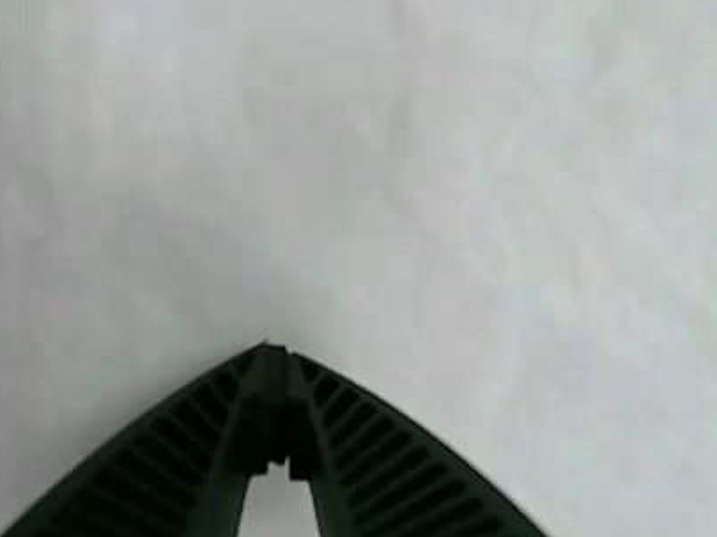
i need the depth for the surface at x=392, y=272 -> 12.5 centimeters.
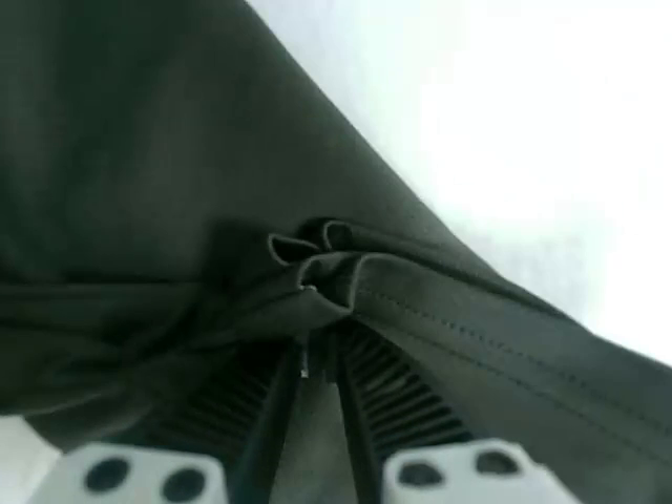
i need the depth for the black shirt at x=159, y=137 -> 11.7 centimeters.
